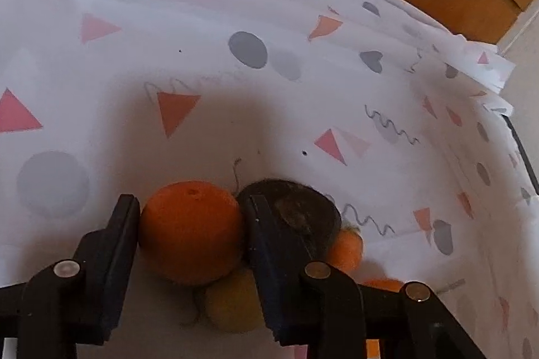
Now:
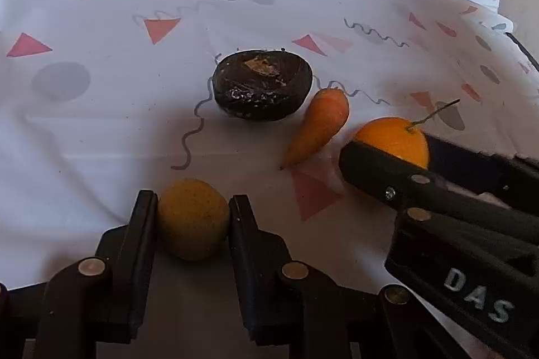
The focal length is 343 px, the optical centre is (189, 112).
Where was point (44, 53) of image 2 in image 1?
[32, 131]
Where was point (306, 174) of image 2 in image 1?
hidden
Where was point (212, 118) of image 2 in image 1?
hidden
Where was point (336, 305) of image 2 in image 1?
on the gripper
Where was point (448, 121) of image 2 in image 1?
[440, 245]
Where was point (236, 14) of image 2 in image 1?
[260, 94]
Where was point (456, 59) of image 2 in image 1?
[458, 160]
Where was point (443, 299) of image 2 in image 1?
on the gripper
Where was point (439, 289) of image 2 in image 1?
on the gripper
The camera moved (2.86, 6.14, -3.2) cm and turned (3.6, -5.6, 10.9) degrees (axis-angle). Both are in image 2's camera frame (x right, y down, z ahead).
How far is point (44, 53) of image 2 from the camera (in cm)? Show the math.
In image 1: (32, 131)
Lens distortion: too large to triangulate
Estimated depth: about 17.3 cm
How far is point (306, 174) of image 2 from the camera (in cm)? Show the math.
In image 1: hidden, so can't triangulate
Estimated depth: about 14.2 cm
